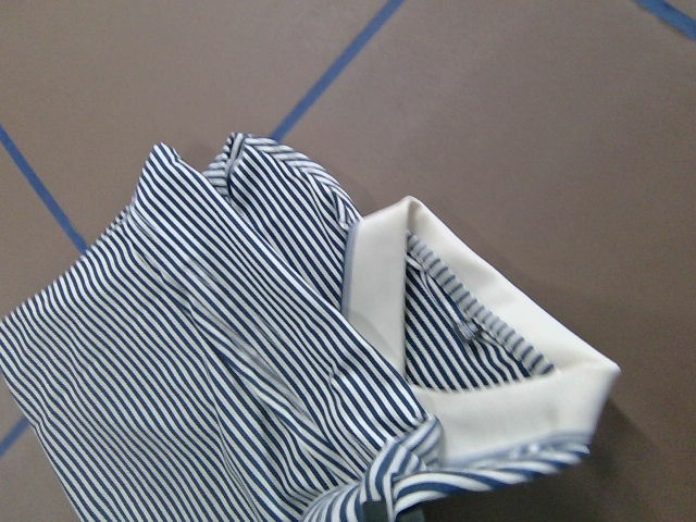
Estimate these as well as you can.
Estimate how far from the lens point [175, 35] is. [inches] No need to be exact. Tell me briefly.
It's 16 in away.
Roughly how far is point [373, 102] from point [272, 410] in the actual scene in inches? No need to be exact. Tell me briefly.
Around 9 in.
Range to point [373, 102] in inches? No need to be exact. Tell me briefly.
Roughly 14 in from the viewpoint.
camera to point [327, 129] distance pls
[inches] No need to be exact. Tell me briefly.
It's roughly 14 in from the lens.
